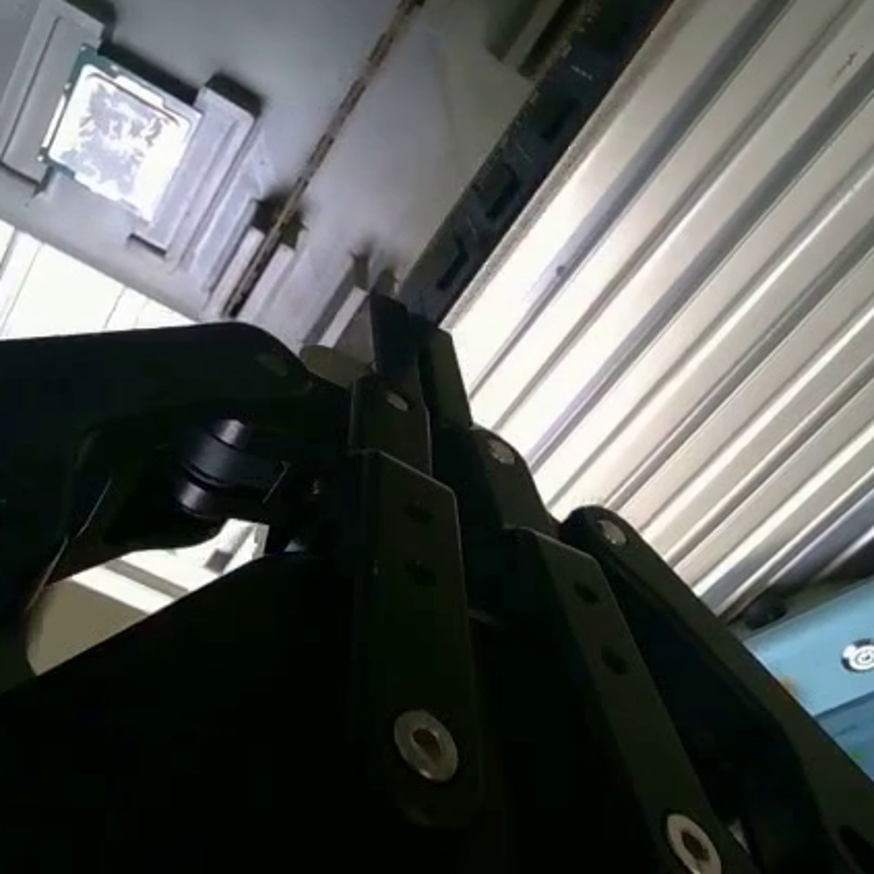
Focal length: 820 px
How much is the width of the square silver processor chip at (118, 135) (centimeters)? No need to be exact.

about 4 cm

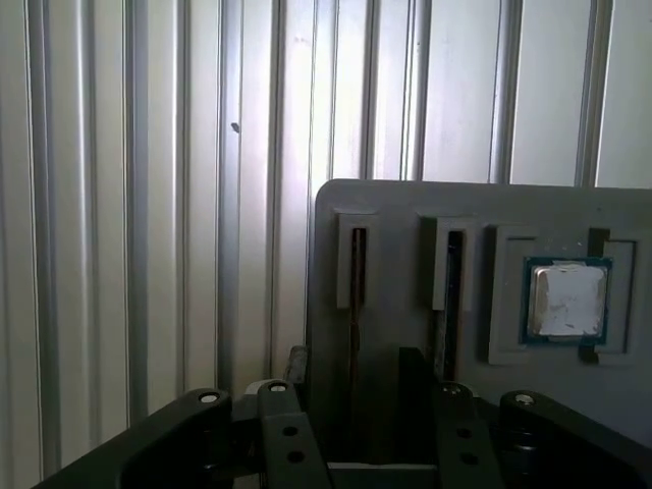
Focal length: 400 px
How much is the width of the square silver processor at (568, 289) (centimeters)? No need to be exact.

about 3 cm

